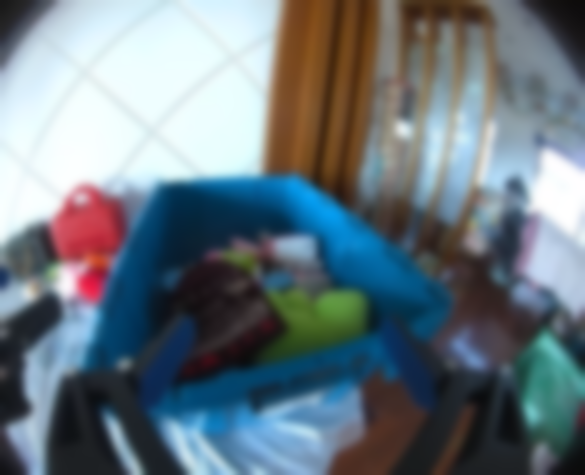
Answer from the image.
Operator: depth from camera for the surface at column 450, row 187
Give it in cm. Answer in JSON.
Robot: {"value_cm": 104.3}
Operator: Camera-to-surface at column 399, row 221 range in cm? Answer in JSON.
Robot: {"value_cm": 137.0}
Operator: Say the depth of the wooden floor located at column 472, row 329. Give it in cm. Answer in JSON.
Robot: {"value_cm": 161.0}
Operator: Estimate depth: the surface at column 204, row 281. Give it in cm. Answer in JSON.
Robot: {"value_cm": 29.9}
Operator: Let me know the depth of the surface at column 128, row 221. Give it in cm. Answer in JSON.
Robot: {"value_cm": 72.8}
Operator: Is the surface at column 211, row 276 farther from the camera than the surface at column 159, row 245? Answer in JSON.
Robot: {"value": false}
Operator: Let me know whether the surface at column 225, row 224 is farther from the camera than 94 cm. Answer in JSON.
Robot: {"value": false}
